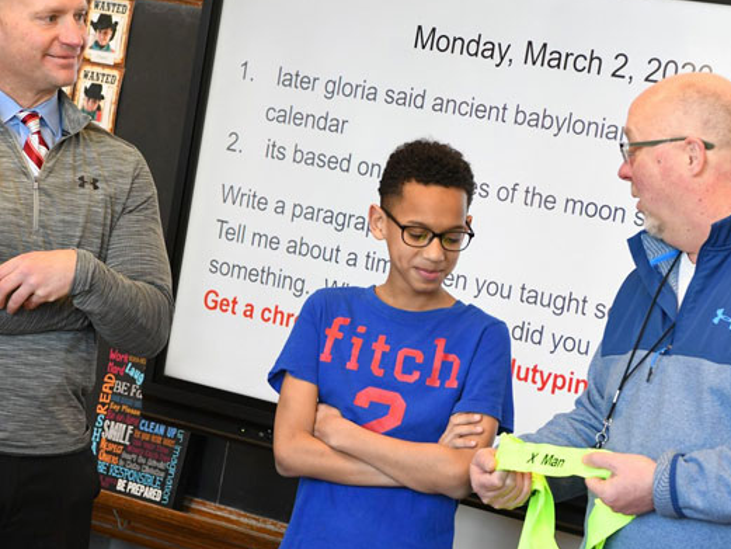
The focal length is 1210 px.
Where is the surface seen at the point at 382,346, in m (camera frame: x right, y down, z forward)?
(0.03, 0.13, 2.27)

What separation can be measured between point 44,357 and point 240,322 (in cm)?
111

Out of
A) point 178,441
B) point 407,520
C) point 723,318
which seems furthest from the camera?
point 178,441

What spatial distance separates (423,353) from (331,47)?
135 cm

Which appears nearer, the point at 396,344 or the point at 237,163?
the point at 396,344

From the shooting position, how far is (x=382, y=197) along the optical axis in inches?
92.0

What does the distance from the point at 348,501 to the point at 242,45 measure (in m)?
1.67

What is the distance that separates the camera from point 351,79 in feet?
10.8

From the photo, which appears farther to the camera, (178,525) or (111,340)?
(178,525)

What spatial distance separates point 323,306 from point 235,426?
1.12m

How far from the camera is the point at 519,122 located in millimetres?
3110

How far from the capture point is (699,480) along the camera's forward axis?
164cm

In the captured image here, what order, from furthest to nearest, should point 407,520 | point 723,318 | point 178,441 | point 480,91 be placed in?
point 178,441 > point 480,91 > point 407,520 > point 723,318

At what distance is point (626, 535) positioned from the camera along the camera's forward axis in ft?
5.87

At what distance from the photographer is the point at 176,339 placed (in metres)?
3.48

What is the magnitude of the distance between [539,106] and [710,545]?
5.30 ft

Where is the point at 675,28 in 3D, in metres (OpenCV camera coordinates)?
(0.76, -0.60, 2.94)

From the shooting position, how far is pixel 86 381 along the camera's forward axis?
245 cm

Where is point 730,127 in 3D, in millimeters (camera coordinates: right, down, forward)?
(547, -221, 1794)

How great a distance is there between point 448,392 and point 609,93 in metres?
1.13

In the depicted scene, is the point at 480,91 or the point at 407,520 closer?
the point at 407,520

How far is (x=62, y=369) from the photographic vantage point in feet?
7.69

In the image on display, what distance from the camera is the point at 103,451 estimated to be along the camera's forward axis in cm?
381
